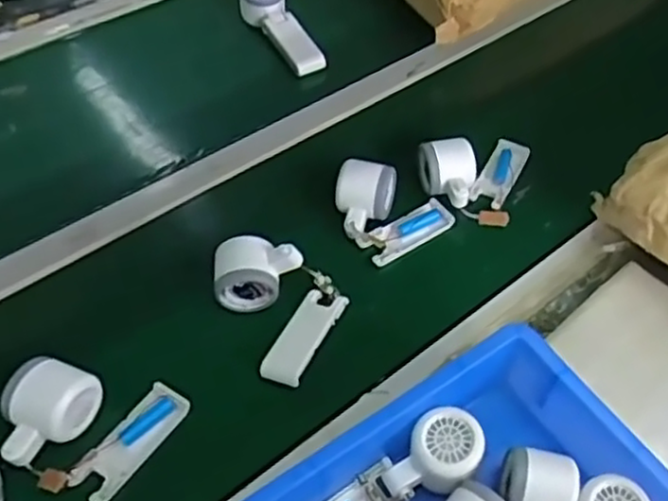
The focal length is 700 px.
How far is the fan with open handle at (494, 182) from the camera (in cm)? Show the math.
Edges: (417, 153), (530, 153)
Real size ~ 12.8 cm
Size in the image = 530 - 417 = 113 px
Distance = focal length * real size / size in the image = 700 * 12.8 / 113 = 79.3 cm
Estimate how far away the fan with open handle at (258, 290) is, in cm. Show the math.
Edges: (214, 252), (318, 347)
Real size ~ 13.3 cm
Size in the image = sqrt((318 - 214)**2 + (347 - 252)**2) = 141 px
Distance = focal length * real size / size in the image = 700 * 13.3 / 141 = 66.0 cm
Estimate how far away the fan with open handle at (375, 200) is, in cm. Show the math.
Edges: (345, 160), (427, 242)
Real size ~ 12.3 cm
Size in the image = sqrt((427 - 345)**2 + (242 - 160)**2) = 116 px
Distance = focal length * real size / size in the image = 700 * 12.3 / 116 = 74.2 cm
